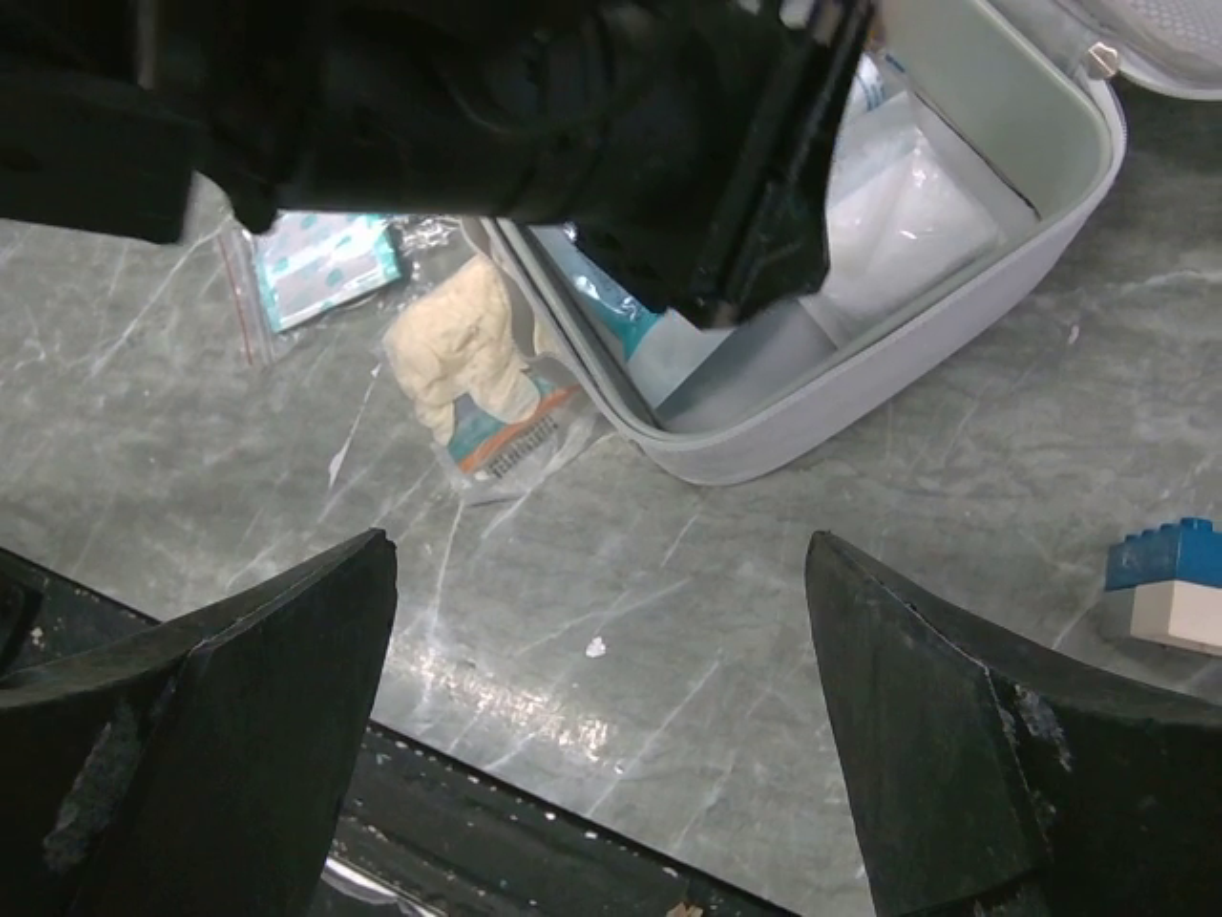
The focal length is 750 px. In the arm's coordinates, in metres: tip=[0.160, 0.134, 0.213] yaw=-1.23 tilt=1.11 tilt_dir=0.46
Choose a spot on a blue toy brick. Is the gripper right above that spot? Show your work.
Blue toy brick: pixel (1180, 549)
Spot straight below the gripper: (729, 591)
Gap right in the picture ≈ 0.163 m
Gap up in the picture ≈ 0.010 m
Picture right, in the arm's axes = (cos(yaw), sin(yaw)) = (cos(-1.23), sin(-1.23)) = (0.334, -0.942)
Picture up, in the arm's axes = (-sin(yaw), cos(yaw)) = (0.942, 0.334)
Move = gap right × picture right + gap up × picture up = 0.163 × (0.334, -0.942) + 0.010 × (0.942, 0.334) = (0.064, -0.150) m
Target = tip + move = (0.160, 0.134) + (0.064, -0.150) = (0.224, -0.016) m
Length of the move = √(0.064² + (-0.150)²) = 0.163 m
Lined up (within 0.02 m)? 0.163 ≥ 0.02, so no
